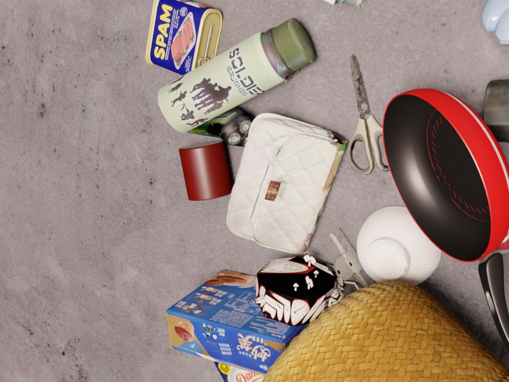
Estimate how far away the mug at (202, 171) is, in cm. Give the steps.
Edge pixels: (201, 143), (212, 199)
Real size across the view ≈ 9.2 cm
Size in pixels = √((212 − 201)² + (199 − 143)²) = 57 px
Focal length ≈ 520 px
Distance = focal length × real size ÷ size in pixels = 520 × 9.2 ÷ 57 = 83.9 cm
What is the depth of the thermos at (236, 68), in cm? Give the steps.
Edge pixels: (162, 114), (310, 36)
Real size across the view ≈ 24.0 cm
Size in pixels = √((310 − 162)² + (114 − 36)²) = 167 px
Distance = focal length × real size ÷ size in pixels = 520 × 24.0 ÷ 167 = 74.7 cm
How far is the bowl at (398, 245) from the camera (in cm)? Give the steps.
Edge pixels: (356, 252), (441, 252)
Real size across the view ≈ 11.7 cm
Size in pixels = 441 − 356 = 85 px
Distance = focal length × real size ÷ size in pixels = 520 × 11.7 ÷ 85 = 71.6 cm
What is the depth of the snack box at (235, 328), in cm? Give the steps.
Edge pixels: (185, 296), (266, 373)
Real size across the view ≈ 17.4 cm
Size in pixels = √((266 − 185)² + (373 − 296)²) = 112 px
Distance = focal length × real size ÷ size in pixels = 520 × 17.4 ÷ 112 = 80.8 cm
